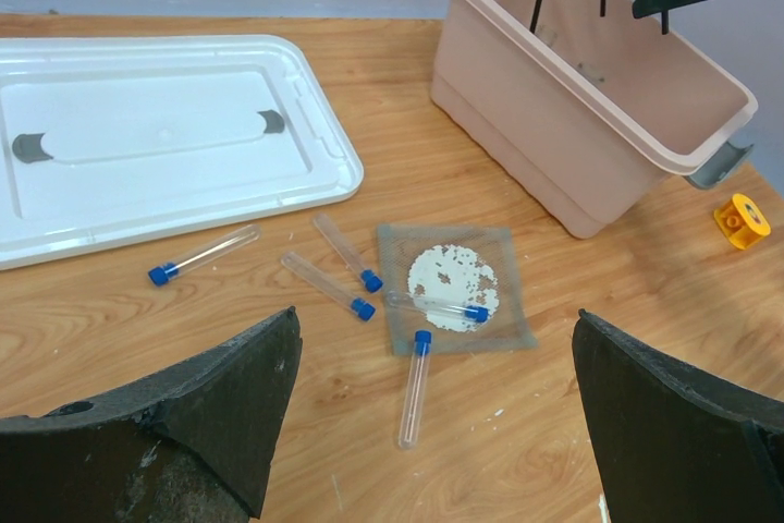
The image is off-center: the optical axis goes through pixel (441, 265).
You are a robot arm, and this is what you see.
Query: What is the vector from the point where the gripper's fingertips close together to the tiny blue-capped tube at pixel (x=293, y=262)? Camera axes: x right, y down, z forward. Unit: cm.
Result: (-11.5, -2.0, 22.1)
